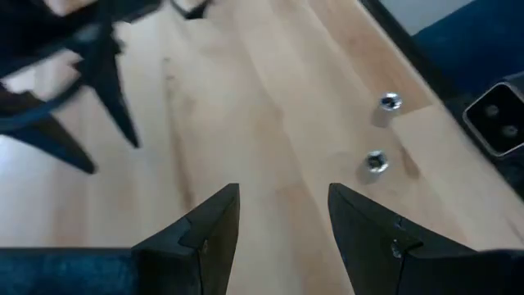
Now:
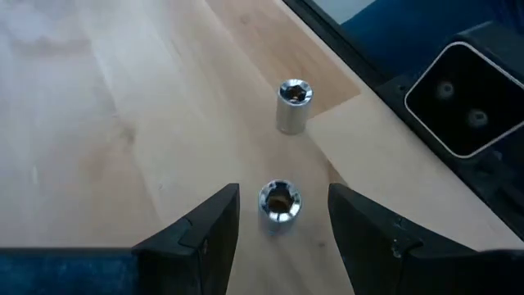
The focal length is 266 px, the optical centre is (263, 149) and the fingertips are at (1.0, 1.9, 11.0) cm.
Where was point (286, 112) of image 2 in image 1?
[381, 113]
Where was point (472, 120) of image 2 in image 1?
[506, 132]
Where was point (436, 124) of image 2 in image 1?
[484, 131]
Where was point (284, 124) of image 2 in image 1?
[377, 120]
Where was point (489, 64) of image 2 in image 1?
[520, 100]
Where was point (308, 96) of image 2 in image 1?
[397, 105]
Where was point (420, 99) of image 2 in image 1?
[475, 114]
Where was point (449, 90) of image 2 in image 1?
[496, 110]
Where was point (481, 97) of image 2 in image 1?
[515, 118]
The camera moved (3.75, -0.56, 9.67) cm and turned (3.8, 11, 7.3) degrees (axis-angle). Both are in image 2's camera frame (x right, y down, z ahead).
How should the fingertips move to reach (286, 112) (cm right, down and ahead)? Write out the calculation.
Match in image 1: (381, 113)
Lens distortion: small
Corrected for the turn = (381, 113) rotated by (-3.8, -11, -7.3) degrees = (320, 122)
Parallax in x = 320 − 286 = 34 px
Pixels from centre = 320 − 263 = 57 px
Depth = (focal length × move right − pixels from centre × move ahead) / parallax = (266 × 3.75 − 57 × 9.67) / 34 = (997.5 − 551.19) / 34 = 446.31 / 34 = 13.1 cm
Right of the camera = (x − centre x) × depth / focal length = (286 − 263) × 13.1 / 266 = 1.1 cm
Down from the camera = (y − centre y) × depth / focal length = (112 − 149) × 13.1 / 266 = -1.8 cm
Offset = (right, down, depth) − fingertips = (1.1, -1.8, 13.1) − (1.0, 1.9, 11.0) = (0.1, -3.7, 2.1) cm
Between the fingers? no
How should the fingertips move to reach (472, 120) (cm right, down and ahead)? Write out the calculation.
Match in image 1: (506, 132)
Lens distortion: small
Corrected for the turn = (506, 132) rotated by (-3.8, -11, -7.3) degrees = (422, 127)
Parallax in x = 422 − 472 = -50 px
Pixels from centre = 422 − 263 = 159 px
Depth = (focal length × move right − pixels from centre × move ahead) / parallax = (266 × 3.75 − 159 × 9.67) / (-50) = (997.5 − 1537.53) / (-50) = -540.03 / (-50) = 10.8 cm
Right of the camera = (x − centre x) × depth / focal length = (472 − 263) × 10.8 / 266 = 8.5 cm
Down from the camera = (y − centre y) × depth / focal length = (120 − 149) × 10.8 / 266 = -1.2 cm
Offset = (right, down, depth) − fingertips = (8.5, -1.2, 10.8) − (1.0, 1.9, 11.0) = (7.5, -3.1, -0.2) cm
Between the fingers? no
